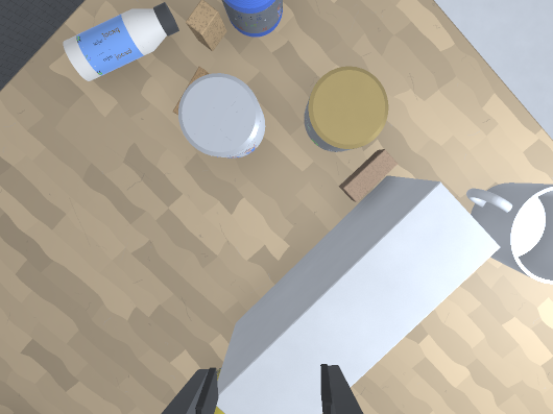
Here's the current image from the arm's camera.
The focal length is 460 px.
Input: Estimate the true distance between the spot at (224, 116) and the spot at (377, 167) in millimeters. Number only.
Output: 173
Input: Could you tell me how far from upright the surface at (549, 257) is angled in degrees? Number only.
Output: 1
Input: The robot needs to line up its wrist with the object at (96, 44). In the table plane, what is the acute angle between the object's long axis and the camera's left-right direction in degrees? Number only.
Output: 25
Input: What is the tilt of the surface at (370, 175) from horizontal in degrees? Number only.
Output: 0
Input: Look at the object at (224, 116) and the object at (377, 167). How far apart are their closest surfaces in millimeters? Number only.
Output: 103
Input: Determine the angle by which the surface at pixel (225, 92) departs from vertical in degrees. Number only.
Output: 90
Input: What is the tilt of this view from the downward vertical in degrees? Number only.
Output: 5
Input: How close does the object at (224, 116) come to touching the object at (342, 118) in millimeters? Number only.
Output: 44
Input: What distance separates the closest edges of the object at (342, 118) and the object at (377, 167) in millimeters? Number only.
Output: 21
